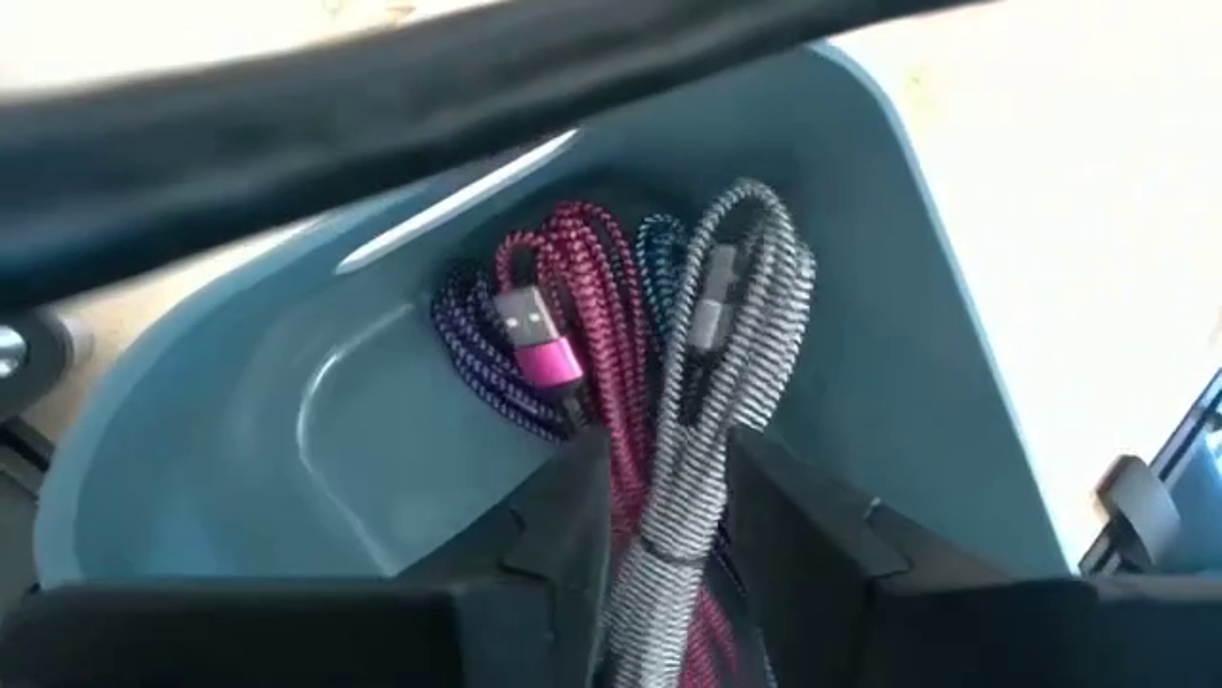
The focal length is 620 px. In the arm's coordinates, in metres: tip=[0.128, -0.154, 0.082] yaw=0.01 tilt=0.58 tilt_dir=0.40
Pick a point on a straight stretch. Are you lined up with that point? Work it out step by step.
Straight stretch: at (669, 505)
Going straight down, the gripper lands at: (538, 399)
Gap right in the image ≈ 0.016 m
Gap up in the image ≈ -0.020 m
Image right, in the arm's axes = (cos(yaw), sin(yaw)) = (cos(0.01), sin(0.01)) = (1.000, 0.010)
Image up, in the arm's axes = (-sin(yaw), cos(yaw)) = (-0.010, 1.000)
Move = gap right × image right + gap up × image up = 0.016 × (1.000, 0.010) + (-0.020) × (-0.010, 1.000) = (0.016, -0.020) m
Target = tip + move = (0.128, -0.154) + (0.016, -0.020) = (0.144, -0.174) m
Distance to move = √(0.016² + (-0.020)²) = 0.026 m
Lined up (within 0.02 m)? 0.026 ≥ 0.02, so no
